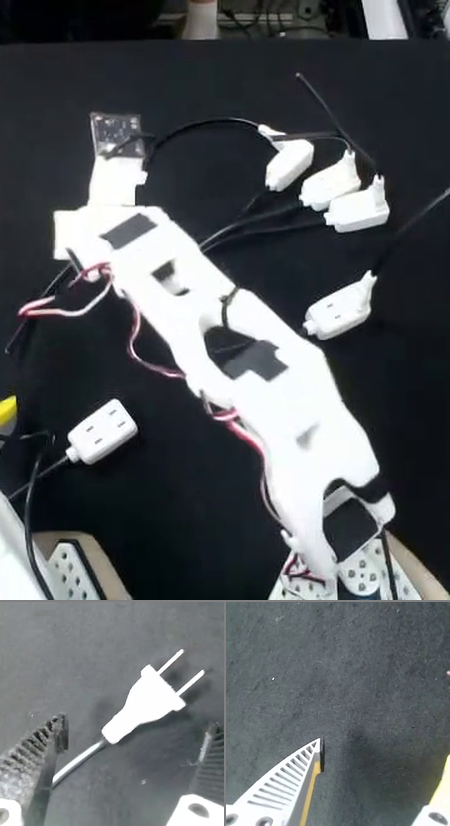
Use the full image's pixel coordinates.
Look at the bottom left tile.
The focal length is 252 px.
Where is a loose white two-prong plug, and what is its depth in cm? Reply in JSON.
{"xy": [146, 704], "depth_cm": 12.1}
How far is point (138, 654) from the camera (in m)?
0.130
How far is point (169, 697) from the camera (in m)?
0.117
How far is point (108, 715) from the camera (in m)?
0.133
